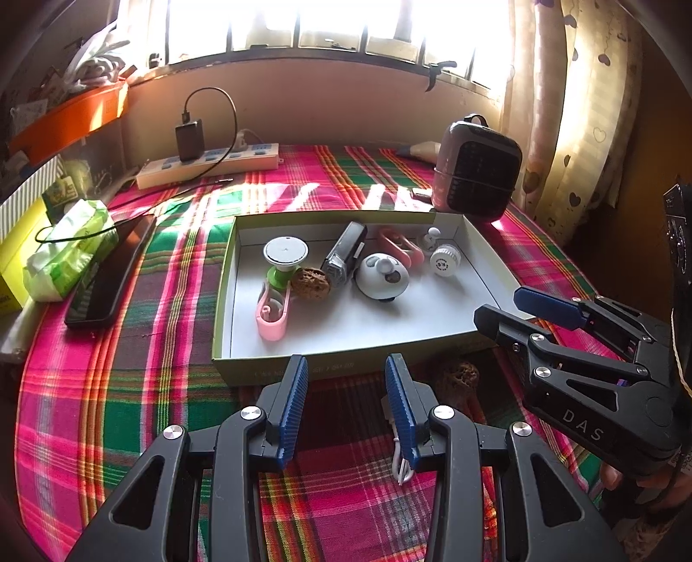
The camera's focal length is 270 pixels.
> Does hugging the left side of the frame give more or less clearance from the charger than hugging the right side?
Less.
> At a constant speed, which of the charger or the white dome gadget would the camera reach later if heading straight for it?
The charger.
> Would sliding the walnut rightward in the image start closing the horizontal gap to the white round cap located at <446, 260>?
Yes.
> Suppose the green-and-white knob and the white round cap located at <446, 260> switched positions. On which side of the green-and-white knob would the white round cap located at <446, 260> then be, left or right?
Left.
